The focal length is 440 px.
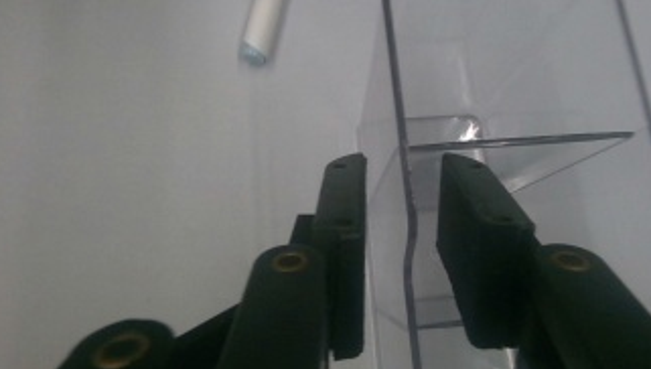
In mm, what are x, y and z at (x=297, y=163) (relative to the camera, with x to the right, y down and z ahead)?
(-12, -10, 202)

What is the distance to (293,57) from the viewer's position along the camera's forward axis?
21.2 cm

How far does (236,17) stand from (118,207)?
0.105 metres

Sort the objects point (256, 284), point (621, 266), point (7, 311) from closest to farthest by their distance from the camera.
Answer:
point (256, 284)
point (621, 266)
point (7, 311)

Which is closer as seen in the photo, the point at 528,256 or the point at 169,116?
the point at 528,256

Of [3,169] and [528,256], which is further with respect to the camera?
[3,169]

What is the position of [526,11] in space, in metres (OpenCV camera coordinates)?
(0.057, -0.049, 0.118)

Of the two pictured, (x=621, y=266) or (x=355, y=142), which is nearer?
(x=621, y=266)

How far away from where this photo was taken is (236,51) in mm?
213

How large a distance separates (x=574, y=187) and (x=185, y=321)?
155mm

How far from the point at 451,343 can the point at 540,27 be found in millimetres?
130

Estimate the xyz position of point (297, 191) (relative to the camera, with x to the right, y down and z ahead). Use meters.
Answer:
(-0.012, 0.003, 0.199)

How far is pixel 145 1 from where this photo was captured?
217 mm

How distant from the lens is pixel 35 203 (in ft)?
0.644

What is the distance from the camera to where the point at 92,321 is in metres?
0.187

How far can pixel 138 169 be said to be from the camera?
20.0 centimetres

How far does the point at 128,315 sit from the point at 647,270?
18.2 cm

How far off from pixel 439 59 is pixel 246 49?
94 mm

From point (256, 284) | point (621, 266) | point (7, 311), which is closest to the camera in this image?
point (256, 284)

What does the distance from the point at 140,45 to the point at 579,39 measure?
18.7 cm

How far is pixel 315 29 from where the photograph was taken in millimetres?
216

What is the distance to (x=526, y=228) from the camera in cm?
6.8

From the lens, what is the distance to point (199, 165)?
0.201m
